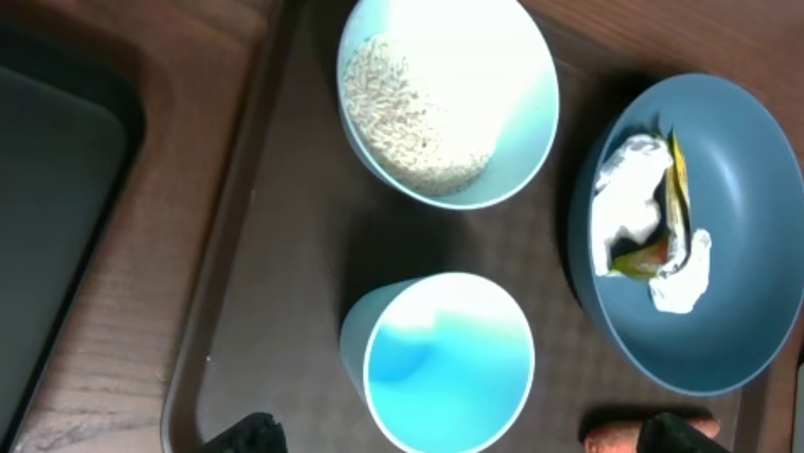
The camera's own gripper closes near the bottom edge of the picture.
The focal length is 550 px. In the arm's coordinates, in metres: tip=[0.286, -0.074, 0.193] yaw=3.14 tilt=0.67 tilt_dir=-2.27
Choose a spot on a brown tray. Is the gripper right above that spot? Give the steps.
Brown tray: pixel (238, 285)
Spot straight below the gripper: (274, 332)
Gap right in the picture ≈ -0.018 m
Gap up in the picture ≈ 0.024 m
Picture right, in the arm's axes = (cos(yaw), sin(yaw)) = (cos(3.14), sin(3.14)) = (-1.000, 0.002)
Picture up, in the arm's axes = (-sin(yaw), cos(yaw)) = (-0.002, -1.000)
Move = gap right × picture right + gap up × picture up = -0.018 × (-1.000, 0.002) + 0.024 × (-0.002, -1.000) = (0.018, -0.024) m
Target = tip + move = (0.286, -0.074) + (0.018, -0.024) = (0.304, -0.098) m
Length of the move = √(0.018² + (-0.024)²) = 0.030 m
Lined up (within 0.02 m)? 0.030 ≥ 0.02, so no
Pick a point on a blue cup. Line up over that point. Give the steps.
Blue cup: pixel (434, 366)
Spot straight below the gripper: (274, 332)
Gap right in the picture ≈ 0.082 m
Gap up in the picture ≈ -0.020 m
Picture right, in the arm's axes = (cos(yaw), sin(yaw)) = (cos(3.14), sin(3.14)) = (-1.000, 0.002)
Picture up, in the arm's axes = (-sin(yaw), cos(yaw)) = (-0.002, -1.000)
Move = gap right × picture right + gap up × picture up = 0.082 × (-1.000, 0.002) + (-0.020) × (-0.002, -1.000) = (-0.082, 0.020) m
Target = tip + move = (0.286, -0.074) + (-0.082, 0.020) = (0.204, -0.054) m
Length of the move = √((-0.082)² + 0.020²) = 0.084 m
Already lined up (within 0.02 m)? 0.084 ≥ 0.02, so no
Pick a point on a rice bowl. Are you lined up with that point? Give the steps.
Rice bowl: pixel (446, 85)
Spot straight below the gripper: (274, 332)
Gap right in the picture ≈ 0.086 m
Gap up in the picture ≈ 0.134 m
Picture right, in the arm's axes = (cos(yaw), sin(yaw)) = (cos(3.14), sin(3.14)) = (-1.000, 0.002)
Picture up, in the arm's axes = (-sin(yaw), cos(yaw)) = (-0.002, -1.000)
Move = gap right × picture right + gap up × picture up = 0.086 × (-1.000, 0.002) + 0.134 × (-0.002, -1.000) = (-0.086, -0.134) m
Target = tip + move = (0.286, -0.074) + (-0.086, -0.134) = (0.200, -0.208) m
Length of the move = √((-0.086)² + (-0.134)²) = 0.159 m
Lined up (within 0.02 m)? 0.159 ≥ 0.02, so no
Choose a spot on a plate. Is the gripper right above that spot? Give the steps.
Plate: pixel (744, 285)
Spot straight below the gripper: (274, 332)
Gap right in the picture ≈ 0.326 m
Gap up in the picture ≈ 0.023 m
Picture right, in the arm's axes = (cos(yaw), sin(yaw)) = (cos(3.14), sin(3.14)) = (-1.000, 0.002)
Picture up, in the arm's axes = (-sin(yaw), cos(yaw)) = (-0.002, -1.000)
Move = gap right × picture right + gap up × picture up = 0.326 × (-1.000, 0.002) + 0.023 × (-0.002, -1.000) = (-0.326, -0.022) m
Target = tip + move = (0.286, -0.074) + (-0.326, -0.022) = (-0.040, -0.096) m
Length of the move = √((-0.326)² + (-0.022)²) = 0.327 m
Lined up (within 0.02 m)? 0.327 ≥ 0.02, so no
